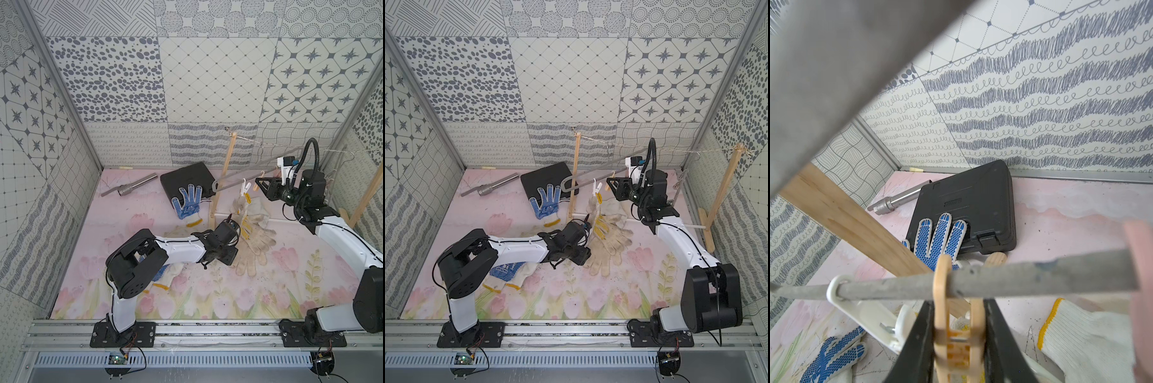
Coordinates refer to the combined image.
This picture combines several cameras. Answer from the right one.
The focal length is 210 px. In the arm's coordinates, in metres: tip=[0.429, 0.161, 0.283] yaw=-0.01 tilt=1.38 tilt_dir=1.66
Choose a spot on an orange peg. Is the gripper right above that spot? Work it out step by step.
Orange peg: pixel (939, 284)
Spot straight below the gripper: (957, 309)
Error right in the picture ≈ 0.008 m, after correcting for the viewing angle (in raw pixels, the point is left of the landing spot)
Error up in the picture ≈ -0.005 m, after correcting for the viewing angle (in raw pixels, the point is above the landing spot)
Picture right, in the arm's axes = (cos(yaw), sin(yaw)) = (cos(-0.01), sin(-0.01)) = (1.000, -0.010)
Picture up, in the arm's axes = (-sin(yaw), cos(yaw)) = (0.010, 1.000)
Move = error right * picture right + error up * picture up = 0.008 * (1.000, -0.010) + (-0.005) * (0.010, 1.000) = (0.008, -0.005) m
New position = tip + move = (0.429, 0.161) + (0.008, -0.005) = (0.437, 0.156) m
Distance to move = sqrt(0.008^2 + (-0.005)^2) = 0.009 m
Lined up (within 0.02 m)? 0.009 < 0.02, so yes
